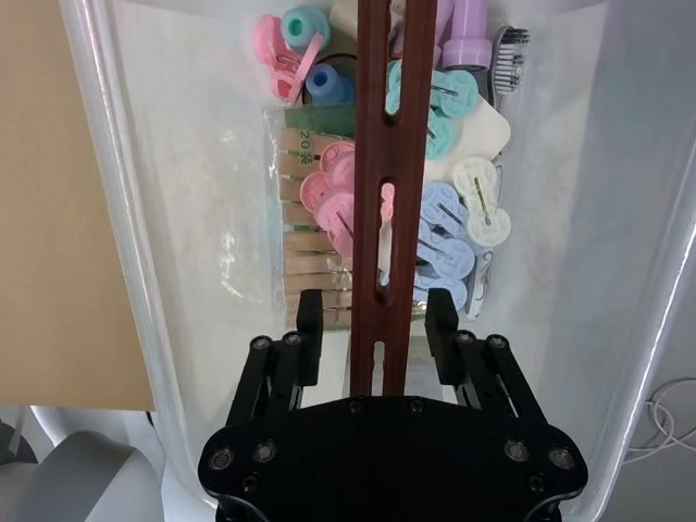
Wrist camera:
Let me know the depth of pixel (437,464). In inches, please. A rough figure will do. Roughly 4 inches from the viewpoint.
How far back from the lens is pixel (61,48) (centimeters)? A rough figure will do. Its depth is about 31 centimeters.
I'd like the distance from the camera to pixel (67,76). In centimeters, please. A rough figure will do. 32 centimeters from the camera.
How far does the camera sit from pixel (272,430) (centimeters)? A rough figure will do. Its depth is about 12 centimeters.
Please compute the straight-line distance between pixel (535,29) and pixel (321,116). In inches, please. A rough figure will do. Just about 5 inches.
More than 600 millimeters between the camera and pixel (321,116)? no
